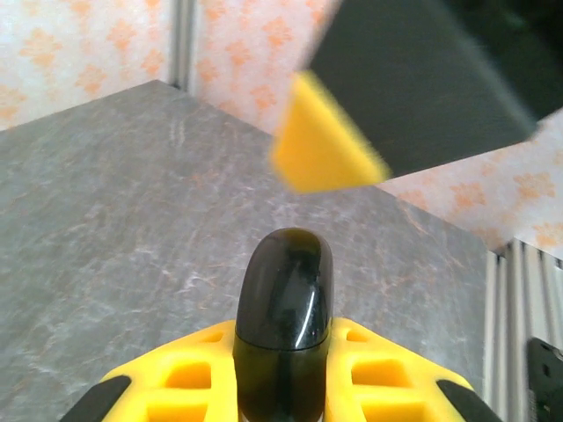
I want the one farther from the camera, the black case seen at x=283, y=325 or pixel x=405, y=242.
pixel x=405, y=242

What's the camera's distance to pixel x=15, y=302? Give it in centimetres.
Roughly 32.2 cm from the viewpoint.

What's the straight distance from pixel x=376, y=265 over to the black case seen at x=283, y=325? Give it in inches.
It comes to 16.8 in.

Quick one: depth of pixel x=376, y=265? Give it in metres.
Roughly 0.470 m from the viewpoint.

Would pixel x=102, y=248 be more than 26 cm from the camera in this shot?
Yes.

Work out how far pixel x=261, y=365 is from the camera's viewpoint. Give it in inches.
2.7 in.

